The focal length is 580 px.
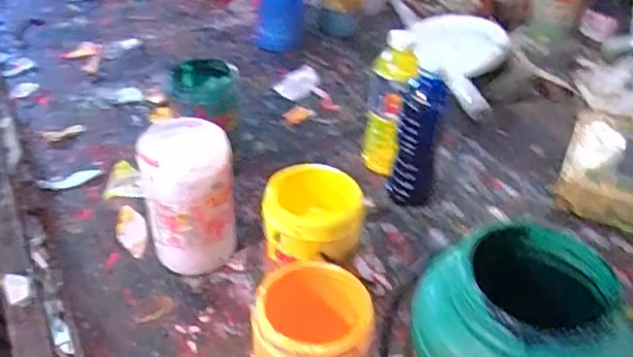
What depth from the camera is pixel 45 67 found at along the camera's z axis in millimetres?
1048

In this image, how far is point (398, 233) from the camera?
750 mm

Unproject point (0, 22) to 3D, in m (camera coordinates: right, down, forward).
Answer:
(-0.637, -0.315, 1.171)

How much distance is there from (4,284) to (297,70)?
60.5cm

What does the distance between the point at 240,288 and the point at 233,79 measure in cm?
28.9

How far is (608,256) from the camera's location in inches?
28.19

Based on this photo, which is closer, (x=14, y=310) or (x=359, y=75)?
(x=14, y=310)

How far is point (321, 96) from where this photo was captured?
1000 millimetres

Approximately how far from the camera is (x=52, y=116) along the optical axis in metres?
0.914

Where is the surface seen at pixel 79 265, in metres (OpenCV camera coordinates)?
(-0.284, 0.105, 0.698)

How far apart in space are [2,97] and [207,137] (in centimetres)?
56.9

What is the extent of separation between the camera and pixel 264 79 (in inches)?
40.67

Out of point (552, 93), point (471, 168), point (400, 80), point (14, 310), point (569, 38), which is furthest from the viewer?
point (569, 38)

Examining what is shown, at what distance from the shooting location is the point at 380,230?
761 millimetres

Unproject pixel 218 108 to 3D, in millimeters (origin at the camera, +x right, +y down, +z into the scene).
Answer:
(-129, -91, 763)

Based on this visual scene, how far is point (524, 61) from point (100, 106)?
717 millimetres

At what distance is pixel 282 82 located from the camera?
3.411 feet

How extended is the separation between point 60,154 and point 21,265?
250mm

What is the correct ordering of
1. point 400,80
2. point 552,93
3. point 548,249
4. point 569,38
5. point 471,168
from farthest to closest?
point 569,38 → point 552,93 → point 471,168 → point 400,80 → point 548,249

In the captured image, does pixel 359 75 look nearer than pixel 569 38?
Yes

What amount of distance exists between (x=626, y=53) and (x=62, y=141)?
1.007 meters

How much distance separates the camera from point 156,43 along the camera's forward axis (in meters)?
1.160

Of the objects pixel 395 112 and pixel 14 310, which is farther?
pixel 395 112
